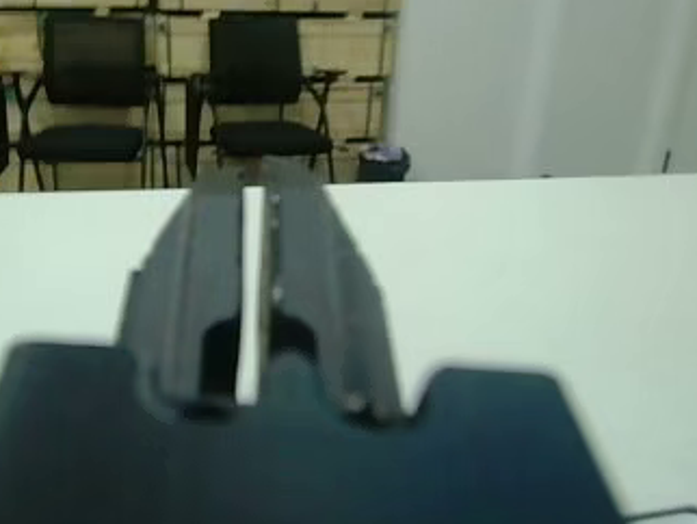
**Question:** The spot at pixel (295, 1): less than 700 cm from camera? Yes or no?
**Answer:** yes

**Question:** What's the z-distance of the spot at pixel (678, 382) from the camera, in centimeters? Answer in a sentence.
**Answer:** From where the picture was taken, the spot at pixel (678, 382) is about 42 cm away.

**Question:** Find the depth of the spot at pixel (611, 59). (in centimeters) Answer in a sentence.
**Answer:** The depth of the spot at pixel (611, 59) is 324 cm.

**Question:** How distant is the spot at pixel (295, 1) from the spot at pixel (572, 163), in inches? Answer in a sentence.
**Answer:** The actual distance between the spot at pixel (572, 163) and the spot at pixel (295, 1) is close to 64 in.

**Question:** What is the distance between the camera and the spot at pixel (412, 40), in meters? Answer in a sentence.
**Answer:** The camera is separated from the spot at pixel (412, 40) by 3.17 m.

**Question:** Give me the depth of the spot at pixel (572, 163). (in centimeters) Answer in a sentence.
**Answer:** From where the picture was taken, the spot at pixel (572, 163) is about 342 cm away.

